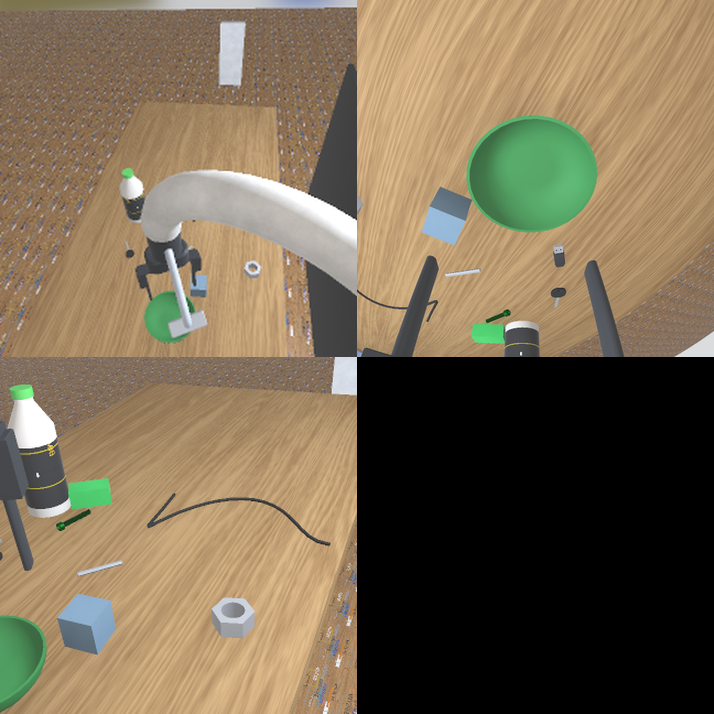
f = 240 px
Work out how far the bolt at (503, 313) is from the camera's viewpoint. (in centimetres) 36.5
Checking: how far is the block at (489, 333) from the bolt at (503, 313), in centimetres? 7.1
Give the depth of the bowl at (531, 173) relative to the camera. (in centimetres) 24.7
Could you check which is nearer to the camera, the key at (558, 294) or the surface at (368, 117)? surface at (368, 117)
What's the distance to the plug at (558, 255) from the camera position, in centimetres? 30.1
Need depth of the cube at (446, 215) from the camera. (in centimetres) 22.3
